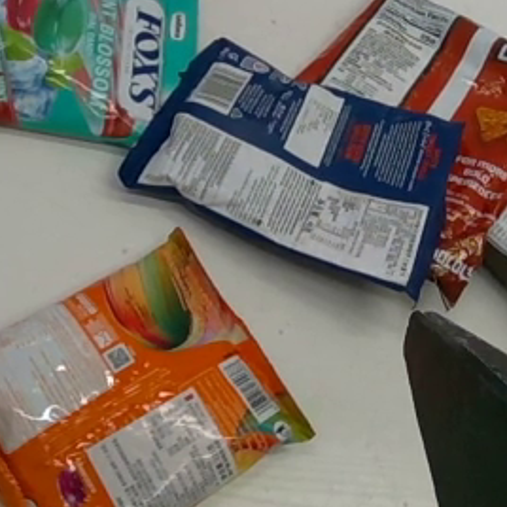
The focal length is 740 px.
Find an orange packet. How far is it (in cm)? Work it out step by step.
Location: (127, 417)
Edges: (0, 496), (249, 335)
Size in pixels = √((249 − 0)² + (496 − 335)²) = 297 px
Physical size ≈ 14.7 cm
Distance = focal length × physical size / size in pixels = 740 × 14.7 / 297 = 36.6 cm
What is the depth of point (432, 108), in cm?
49.7
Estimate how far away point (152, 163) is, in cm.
43.7
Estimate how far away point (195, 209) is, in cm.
45.4
